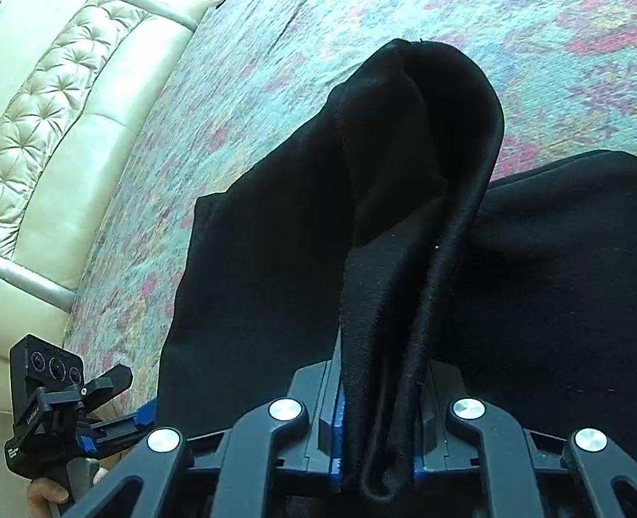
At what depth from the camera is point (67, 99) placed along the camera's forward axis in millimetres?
1125

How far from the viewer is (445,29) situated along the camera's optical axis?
0.823 ft

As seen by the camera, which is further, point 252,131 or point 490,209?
point 252,131

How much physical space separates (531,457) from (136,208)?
0.878 m

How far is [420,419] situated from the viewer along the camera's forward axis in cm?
7.8

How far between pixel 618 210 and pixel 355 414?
0.101 m

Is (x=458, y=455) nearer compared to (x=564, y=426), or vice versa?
(x=458, y=455)

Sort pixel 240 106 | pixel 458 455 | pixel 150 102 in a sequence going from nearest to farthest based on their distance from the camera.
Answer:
pixel 458 455 → pixel 240 106 → pixel 150 102

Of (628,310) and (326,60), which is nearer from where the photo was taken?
(628,310)

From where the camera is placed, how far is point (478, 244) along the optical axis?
0.129 m

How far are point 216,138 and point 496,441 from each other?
54.8cm

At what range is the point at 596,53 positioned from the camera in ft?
0.492

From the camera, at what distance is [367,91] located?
105 millimetres

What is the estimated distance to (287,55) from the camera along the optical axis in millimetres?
472

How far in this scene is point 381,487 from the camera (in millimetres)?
78

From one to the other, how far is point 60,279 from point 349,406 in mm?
1200

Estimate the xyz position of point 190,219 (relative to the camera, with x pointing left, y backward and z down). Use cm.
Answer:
(16.3, -48.2, -4.8)

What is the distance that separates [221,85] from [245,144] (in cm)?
31.2

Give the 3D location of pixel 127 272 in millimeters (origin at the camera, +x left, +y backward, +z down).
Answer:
(353, -669, 29)

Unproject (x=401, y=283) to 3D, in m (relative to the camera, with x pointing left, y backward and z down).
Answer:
(-0.021, -0.097, 0.006)

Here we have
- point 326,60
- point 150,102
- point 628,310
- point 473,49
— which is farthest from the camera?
point 150,102

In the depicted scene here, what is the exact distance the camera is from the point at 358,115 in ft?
0.355

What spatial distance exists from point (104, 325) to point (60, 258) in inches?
19.93
